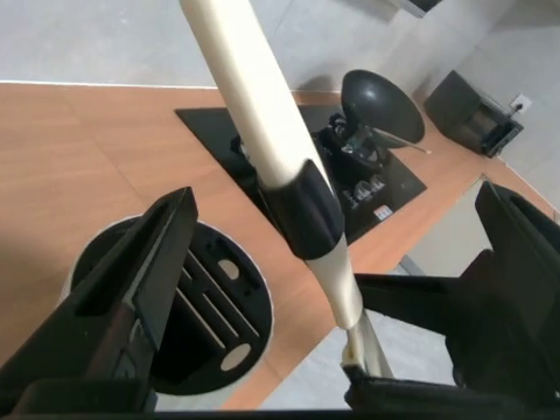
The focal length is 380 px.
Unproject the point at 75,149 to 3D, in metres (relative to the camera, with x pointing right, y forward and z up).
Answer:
(-0.265, 0.510, 0.078)

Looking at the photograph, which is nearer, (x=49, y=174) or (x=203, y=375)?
(x=203, y=375)

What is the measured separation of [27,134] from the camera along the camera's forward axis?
48.6 cm

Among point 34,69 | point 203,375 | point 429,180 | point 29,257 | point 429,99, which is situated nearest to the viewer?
point 203,375

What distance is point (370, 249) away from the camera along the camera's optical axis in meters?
0.707

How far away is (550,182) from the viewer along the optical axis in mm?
1369

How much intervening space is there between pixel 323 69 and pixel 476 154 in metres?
0.780

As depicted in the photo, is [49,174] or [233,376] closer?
[233,376]

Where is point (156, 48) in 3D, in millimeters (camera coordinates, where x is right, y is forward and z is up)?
(-201, 637, 265)

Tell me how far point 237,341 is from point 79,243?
27.2 centimetres

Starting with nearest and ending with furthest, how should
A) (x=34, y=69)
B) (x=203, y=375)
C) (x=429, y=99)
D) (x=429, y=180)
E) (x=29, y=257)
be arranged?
1. (x=203, y=375)
2. (x=29, y=257)
3. (x=34, y=69)
4. (x=429, y=180)
5. (x=429, y=99)

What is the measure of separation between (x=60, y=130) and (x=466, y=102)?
126.4 centimetres

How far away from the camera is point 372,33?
101.4cm

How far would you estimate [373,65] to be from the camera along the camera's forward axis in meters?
1.171

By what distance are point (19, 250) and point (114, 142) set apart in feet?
0.713

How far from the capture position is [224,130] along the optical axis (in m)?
0.728

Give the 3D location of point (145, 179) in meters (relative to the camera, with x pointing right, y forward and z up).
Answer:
(-0.187, 0.542, 0.044)

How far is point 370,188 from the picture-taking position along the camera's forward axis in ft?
2.716

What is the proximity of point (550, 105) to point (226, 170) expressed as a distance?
4.302 feet

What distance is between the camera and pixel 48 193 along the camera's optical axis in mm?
447

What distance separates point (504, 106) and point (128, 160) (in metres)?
1.424

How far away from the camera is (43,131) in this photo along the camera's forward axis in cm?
50.2

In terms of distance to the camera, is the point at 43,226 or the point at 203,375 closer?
the point at 203,375
